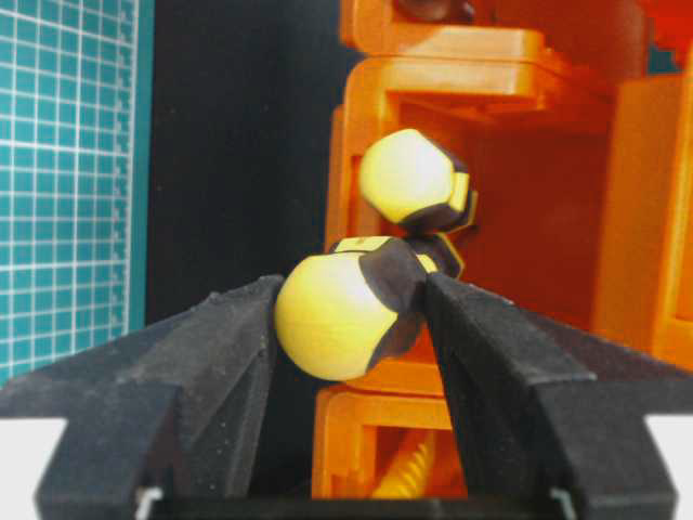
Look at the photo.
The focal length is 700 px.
Order the spot at pixel column 28, row 211 and the spot at pixel column 569, row 85 by distance to the camera: which is closest?
spot at pixel column 569, row 85

From the camera, how far is the spot at pixel column 76, row 66 (centimetres)? Leave out the unit.
30.0

the depth at the spot at pixel column 598, row 308 (centimetres)? Leave out the unit.
20.8

What's the camera depth reading for the spot at pixel column 170, row 52 (centimetres)? Leave out the unit.
34.5

What is the depth value of the spot at pixel column 118, row 47 (centimetres)? Leave out the unit.
31.8

The spot at pixel column 603, row 119 — depth (centimetres)? Leave out the unit.
29.2

The spot at pixel column 28, row 211 to the spot at pixel column 598, row 308, how far (centimetres)? Leave out the unit.
22.3

